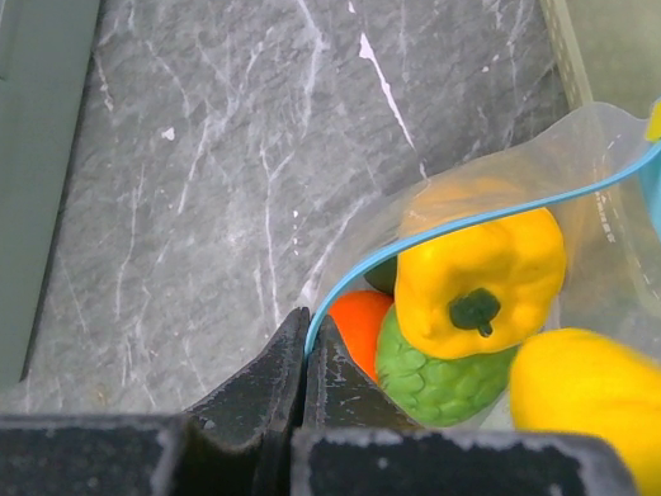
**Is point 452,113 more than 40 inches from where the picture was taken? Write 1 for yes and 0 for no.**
0

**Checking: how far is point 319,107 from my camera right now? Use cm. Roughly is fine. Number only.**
43

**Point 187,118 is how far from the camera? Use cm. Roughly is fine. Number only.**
46

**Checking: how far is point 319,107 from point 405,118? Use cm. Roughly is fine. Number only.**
7

